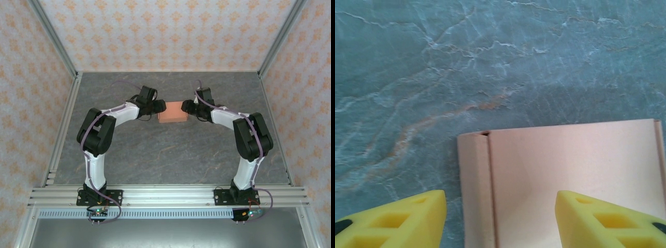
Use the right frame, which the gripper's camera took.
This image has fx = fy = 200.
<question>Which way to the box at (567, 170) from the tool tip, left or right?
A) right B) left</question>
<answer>A</answer>
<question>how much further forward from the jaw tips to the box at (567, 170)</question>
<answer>24 millimetres</answer>
